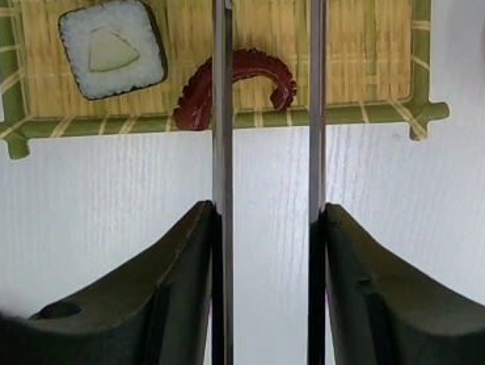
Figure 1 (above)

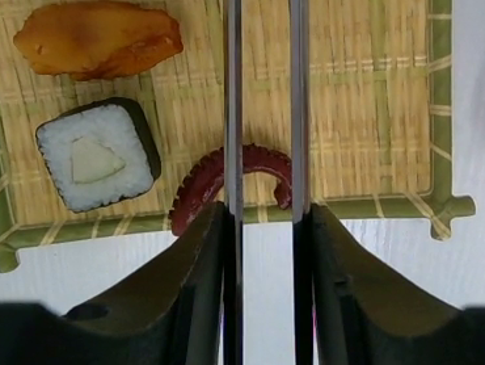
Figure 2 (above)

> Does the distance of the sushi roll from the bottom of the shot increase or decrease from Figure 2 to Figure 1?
increase
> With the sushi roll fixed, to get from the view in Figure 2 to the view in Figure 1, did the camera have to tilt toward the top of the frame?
no
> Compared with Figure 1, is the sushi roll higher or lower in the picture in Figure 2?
lower
